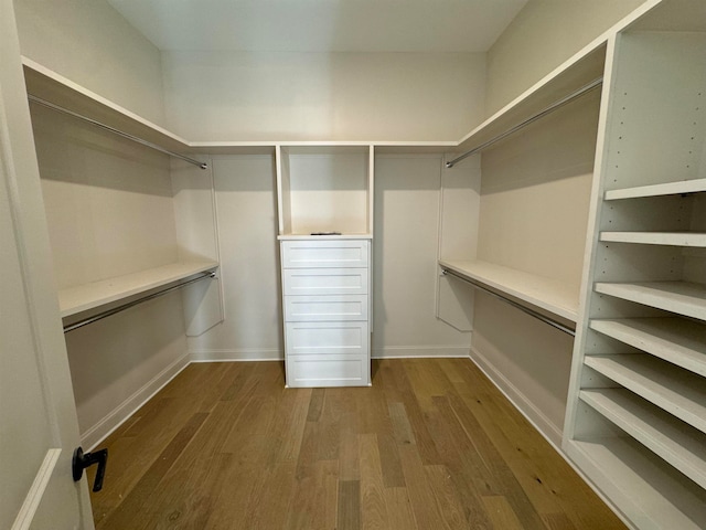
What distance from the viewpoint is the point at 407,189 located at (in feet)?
7.98

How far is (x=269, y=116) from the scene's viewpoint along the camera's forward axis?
2314 millimetres

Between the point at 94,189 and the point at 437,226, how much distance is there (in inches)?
94.2

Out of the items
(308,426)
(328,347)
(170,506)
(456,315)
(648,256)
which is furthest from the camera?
(456,315)

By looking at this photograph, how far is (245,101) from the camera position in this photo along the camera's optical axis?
229cm

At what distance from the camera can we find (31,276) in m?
0.49

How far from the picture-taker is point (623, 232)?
900mm

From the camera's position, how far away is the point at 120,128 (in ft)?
5.52

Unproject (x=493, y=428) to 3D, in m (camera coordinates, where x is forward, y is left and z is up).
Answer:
(1.72, -0.85, -0.99)

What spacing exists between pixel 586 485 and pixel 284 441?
60.6 inches

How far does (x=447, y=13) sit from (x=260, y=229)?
2.02 m

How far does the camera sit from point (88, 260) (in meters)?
1.61

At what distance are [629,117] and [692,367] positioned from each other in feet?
2.41

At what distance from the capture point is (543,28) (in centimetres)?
164

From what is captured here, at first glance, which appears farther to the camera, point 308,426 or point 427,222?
point 427,222

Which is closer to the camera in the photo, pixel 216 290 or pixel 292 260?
pixel 292 260

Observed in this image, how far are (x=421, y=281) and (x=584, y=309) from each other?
1.58 m

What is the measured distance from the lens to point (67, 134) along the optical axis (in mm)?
1481

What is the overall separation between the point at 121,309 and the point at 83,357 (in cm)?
35

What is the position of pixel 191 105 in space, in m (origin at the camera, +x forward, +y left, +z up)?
(2.30, 1.31, 1.29)

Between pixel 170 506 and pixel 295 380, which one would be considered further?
pixel 295 380

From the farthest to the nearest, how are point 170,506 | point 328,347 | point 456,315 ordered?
1. point 456,315
2. point 328,347
3. point 170,506

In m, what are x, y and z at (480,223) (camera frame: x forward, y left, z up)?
(2.45, -1.10, 0.36)
